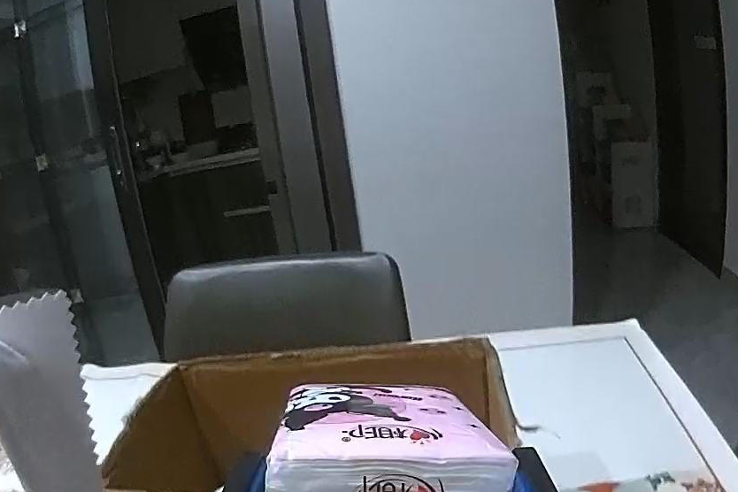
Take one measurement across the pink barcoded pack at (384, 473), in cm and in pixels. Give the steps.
Actual span ≈ 4.9 cm
Opposite edges: (267, 467), (512, 480)
Span in pixels = √((512 - 267)² + (480 - 467)²) = 245 px
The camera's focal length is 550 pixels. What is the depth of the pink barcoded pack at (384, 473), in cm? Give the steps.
Distance = focal length × actual span / span in pixels = 550 × 4.9 / 245 = 11.0 cm
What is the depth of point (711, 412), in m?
1.542
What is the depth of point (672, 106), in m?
2.791
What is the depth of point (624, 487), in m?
0.407
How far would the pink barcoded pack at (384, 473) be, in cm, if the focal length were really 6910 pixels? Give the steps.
Distance = focal length × actual span / span in pixels = 6910 × 4.9 / 245 = 138.2 cm
